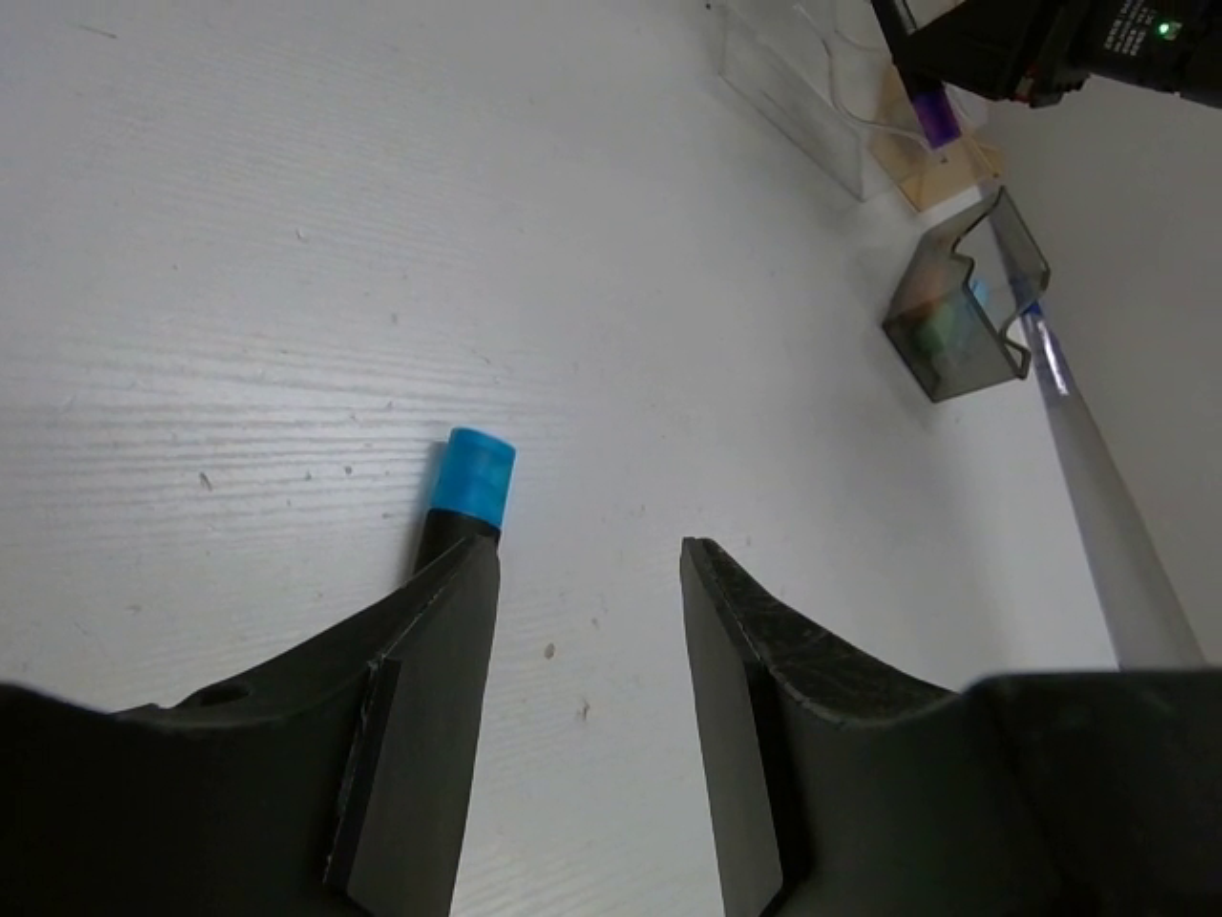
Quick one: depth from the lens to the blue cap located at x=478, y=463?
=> Around 10.4 in.
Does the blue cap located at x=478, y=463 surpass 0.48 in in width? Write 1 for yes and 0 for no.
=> 1
